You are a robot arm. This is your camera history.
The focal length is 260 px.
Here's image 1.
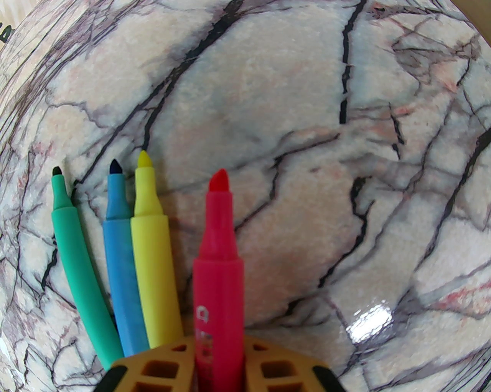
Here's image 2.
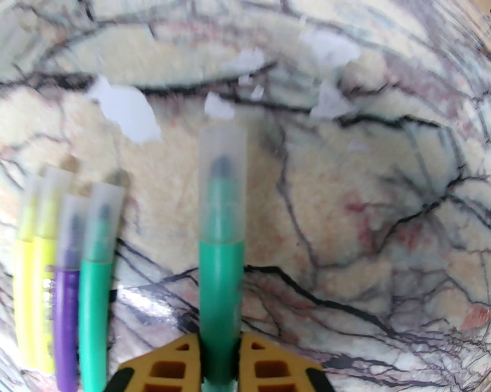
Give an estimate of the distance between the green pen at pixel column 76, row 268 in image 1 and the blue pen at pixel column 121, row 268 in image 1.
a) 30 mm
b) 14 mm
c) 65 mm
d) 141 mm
a

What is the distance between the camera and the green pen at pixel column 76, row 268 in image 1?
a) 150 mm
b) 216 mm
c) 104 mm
c

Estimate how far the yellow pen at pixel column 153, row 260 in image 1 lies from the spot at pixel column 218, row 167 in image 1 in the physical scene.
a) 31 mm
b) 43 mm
b

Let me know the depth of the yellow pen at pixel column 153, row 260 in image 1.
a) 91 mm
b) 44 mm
a

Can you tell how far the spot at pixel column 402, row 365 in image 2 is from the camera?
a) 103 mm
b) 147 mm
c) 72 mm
a

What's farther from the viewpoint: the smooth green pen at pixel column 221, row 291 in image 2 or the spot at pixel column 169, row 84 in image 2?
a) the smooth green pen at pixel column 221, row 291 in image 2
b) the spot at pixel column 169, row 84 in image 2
b

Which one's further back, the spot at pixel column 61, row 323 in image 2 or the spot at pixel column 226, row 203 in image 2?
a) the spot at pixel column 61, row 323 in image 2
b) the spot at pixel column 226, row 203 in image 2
a

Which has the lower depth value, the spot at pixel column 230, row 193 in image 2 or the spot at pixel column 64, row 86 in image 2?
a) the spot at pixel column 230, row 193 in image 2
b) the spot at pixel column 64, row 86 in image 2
a

